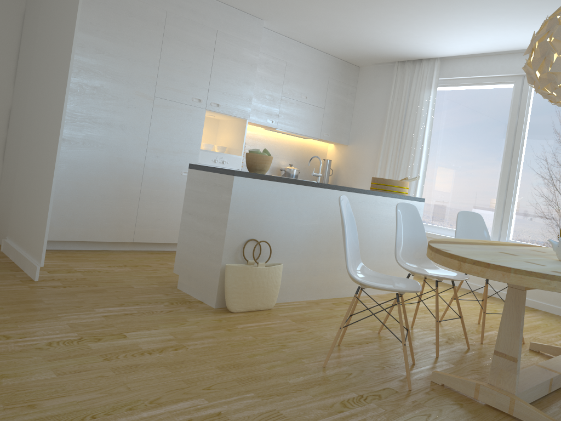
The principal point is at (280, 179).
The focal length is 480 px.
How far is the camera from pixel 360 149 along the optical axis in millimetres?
6890

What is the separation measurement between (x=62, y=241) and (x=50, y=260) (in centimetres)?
47

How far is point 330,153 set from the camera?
7303 mm

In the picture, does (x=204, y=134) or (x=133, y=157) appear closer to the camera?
(x=133, y=157)

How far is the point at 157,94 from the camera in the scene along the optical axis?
15.7 feet

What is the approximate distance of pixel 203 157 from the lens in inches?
206

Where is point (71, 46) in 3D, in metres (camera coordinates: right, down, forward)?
(-1.44, -0.92, 3.33)

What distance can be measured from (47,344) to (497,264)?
2063 mm

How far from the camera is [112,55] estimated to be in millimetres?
4458

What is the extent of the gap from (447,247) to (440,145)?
3943mm

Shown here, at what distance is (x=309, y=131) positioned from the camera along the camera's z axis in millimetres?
6518

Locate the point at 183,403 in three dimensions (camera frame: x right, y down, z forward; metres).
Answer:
(-0.38, 0.89, 1.93)

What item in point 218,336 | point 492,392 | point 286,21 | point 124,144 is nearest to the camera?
point 492,392

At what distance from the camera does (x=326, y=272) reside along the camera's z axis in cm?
402

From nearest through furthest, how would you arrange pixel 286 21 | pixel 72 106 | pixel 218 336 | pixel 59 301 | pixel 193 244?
pixel 218 336 < pixel 59 301 < pixel 193 244 < pixel 72 106 < pixel 286 21

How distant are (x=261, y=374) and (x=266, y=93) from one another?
415 centimetres

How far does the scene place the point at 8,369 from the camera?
200 cm

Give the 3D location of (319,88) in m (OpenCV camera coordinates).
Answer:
(0.52, -1.23, 6.55)

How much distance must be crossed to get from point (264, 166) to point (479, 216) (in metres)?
1.85

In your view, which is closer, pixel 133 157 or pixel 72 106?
pixel 72 106

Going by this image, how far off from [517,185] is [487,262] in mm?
3761

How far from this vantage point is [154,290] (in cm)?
351

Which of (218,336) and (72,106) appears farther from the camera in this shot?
(72,106)
